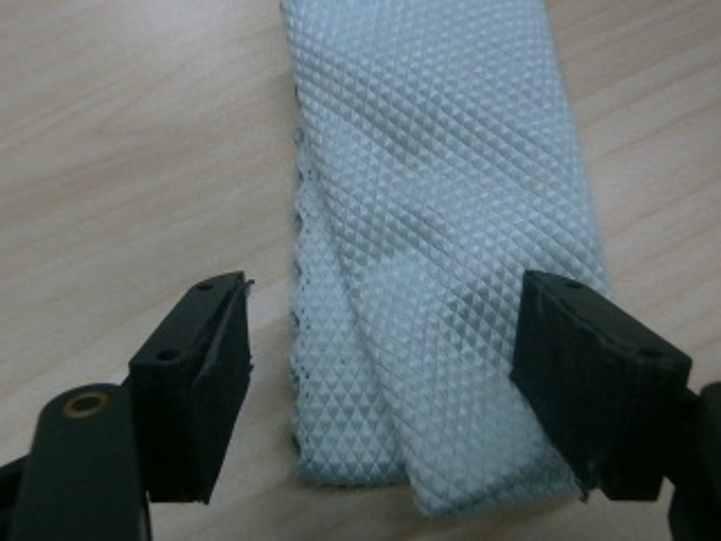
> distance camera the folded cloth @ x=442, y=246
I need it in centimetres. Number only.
10.1
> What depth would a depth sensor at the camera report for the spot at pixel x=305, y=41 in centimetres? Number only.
12.5
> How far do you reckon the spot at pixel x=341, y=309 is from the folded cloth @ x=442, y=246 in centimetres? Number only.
2.4
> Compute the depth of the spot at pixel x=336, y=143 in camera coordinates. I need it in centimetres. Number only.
11.3
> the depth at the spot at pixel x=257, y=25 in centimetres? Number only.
15.7
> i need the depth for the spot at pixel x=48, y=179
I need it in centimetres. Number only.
14.2
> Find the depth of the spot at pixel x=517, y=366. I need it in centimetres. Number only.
9.3
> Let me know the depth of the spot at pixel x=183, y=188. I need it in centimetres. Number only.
13.9
